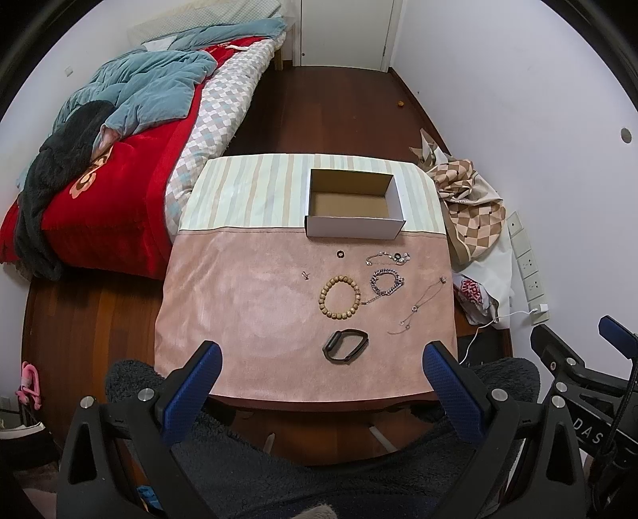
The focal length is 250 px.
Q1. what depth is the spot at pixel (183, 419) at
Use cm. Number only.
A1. 7

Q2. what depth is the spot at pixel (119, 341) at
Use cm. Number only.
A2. 75

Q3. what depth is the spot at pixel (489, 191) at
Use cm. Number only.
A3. 78

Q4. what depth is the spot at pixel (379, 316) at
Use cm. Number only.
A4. 42

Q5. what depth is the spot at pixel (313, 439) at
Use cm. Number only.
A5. 69

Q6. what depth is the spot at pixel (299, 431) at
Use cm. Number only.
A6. 69

